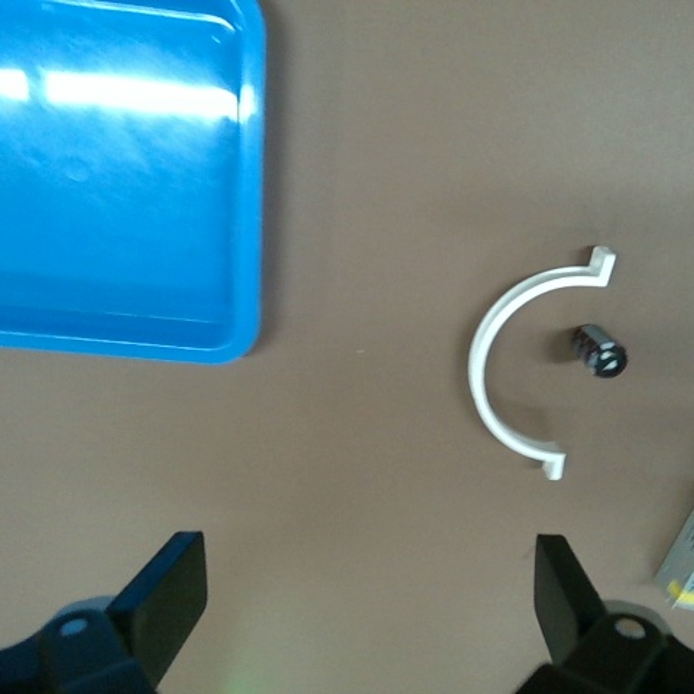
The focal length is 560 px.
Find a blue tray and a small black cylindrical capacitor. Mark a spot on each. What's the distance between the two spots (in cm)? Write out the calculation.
Blue tray: at (100, 123), depth ≈ 39.1 cm
Small black cylindrical capacitor: at (597, 350), depth ≈ 41.7 cm
Gap across the image ≈ 39.2 cm
Depth gap = 41.7 − 39.1 = 2.6 cm
Total distance = √(gap across the image² + depth gap²) = √(39.2² + 2.6²) = 39.3 cm
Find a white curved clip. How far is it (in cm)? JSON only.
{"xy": [594, 275], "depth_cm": 42.3}
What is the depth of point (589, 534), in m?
0.532
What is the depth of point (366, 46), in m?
0.381
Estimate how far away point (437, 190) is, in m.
0.416
